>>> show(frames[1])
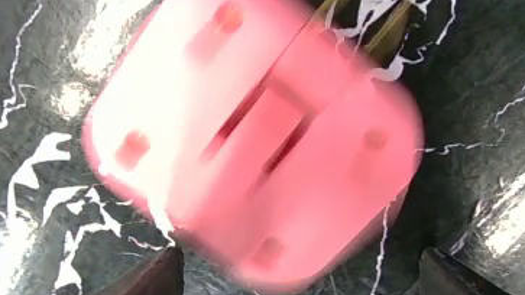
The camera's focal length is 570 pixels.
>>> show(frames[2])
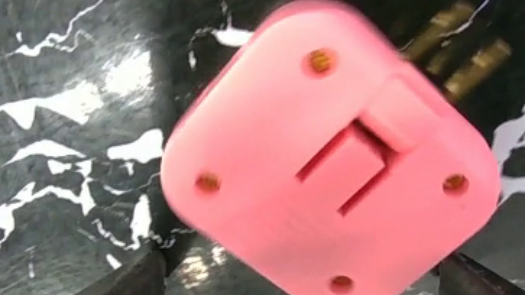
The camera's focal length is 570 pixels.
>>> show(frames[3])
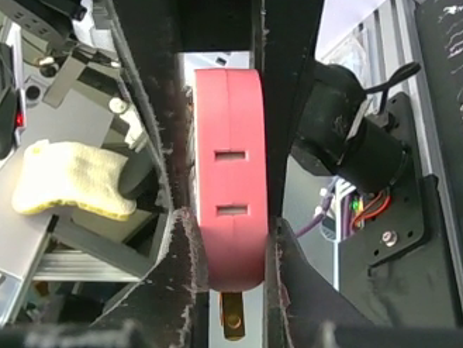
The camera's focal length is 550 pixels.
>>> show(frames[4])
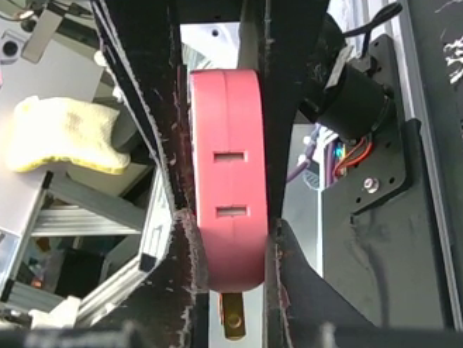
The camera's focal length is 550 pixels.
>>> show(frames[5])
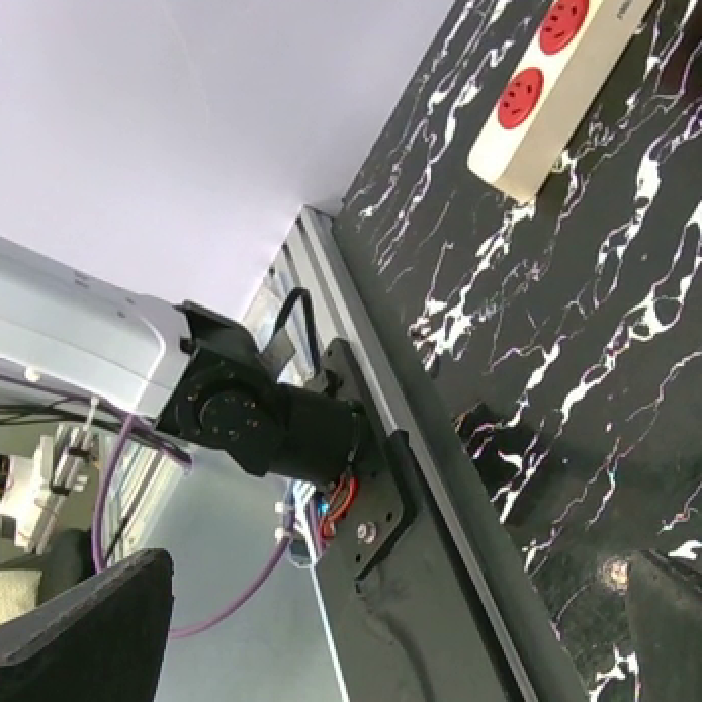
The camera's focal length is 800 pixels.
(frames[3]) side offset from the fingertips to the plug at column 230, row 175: 2mm to the left
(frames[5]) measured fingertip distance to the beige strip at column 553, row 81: 376mm
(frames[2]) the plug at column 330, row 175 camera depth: 120mm
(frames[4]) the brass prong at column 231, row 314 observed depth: 138mm
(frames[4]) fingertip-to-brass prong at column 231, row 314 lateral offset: 2mm to the left
